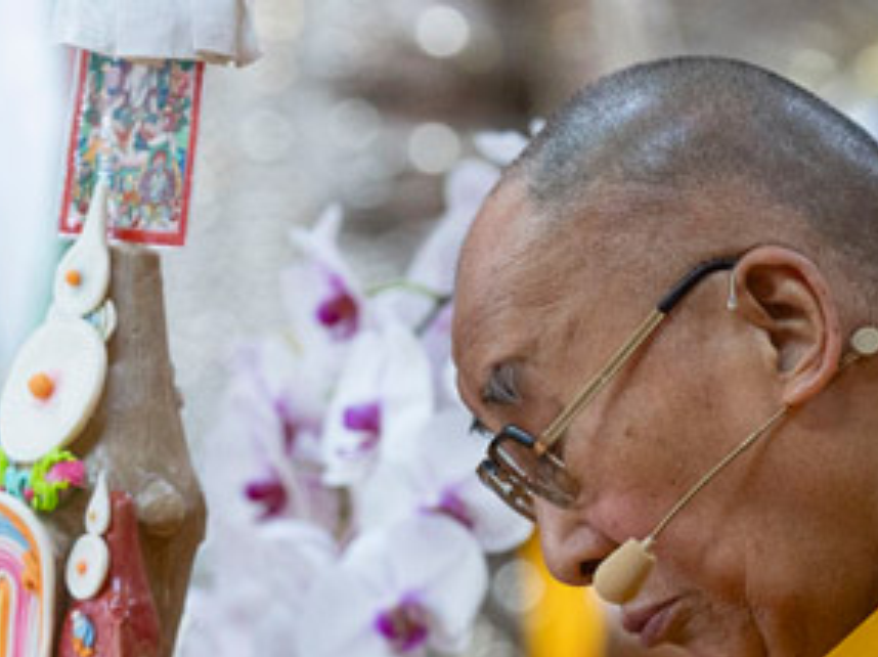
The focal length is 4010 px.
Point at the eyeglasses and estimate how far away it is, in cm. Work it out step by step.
Position in the image: (538, 455)
Endpoints: (501, 498), (713, 259)
Apparent size = √((713 - 501)² + (498 - 259)²) = 319 px
True size ≈ 12.3 cm
Distance from the camera = focal length × true size / apparent size = 4010 × 12.3 / 319 = 154.6 cm
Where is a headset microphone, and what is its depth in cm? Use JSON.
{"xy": [637, 551], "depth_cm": 152.6}
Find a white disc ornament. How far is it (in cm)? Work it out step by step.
Position in the image: (50, 388)
Endpoints: (16, 462), (87, 323)
Apparent size = √((87 - 16)² + (462 - 323)²) = 156 px
True size ≈ 6.2 cm
Distance from the camera = focal length × true size / apparent size = 4010 × 6.2 / 156 = 159.4 cm
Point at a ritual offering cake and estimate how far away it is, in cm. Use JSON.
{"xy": [69, 544], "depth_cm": 158.2}
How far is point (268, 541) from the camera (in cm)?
184.5
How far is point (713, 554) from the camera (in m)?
1.53
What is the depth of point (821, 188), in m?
1.51
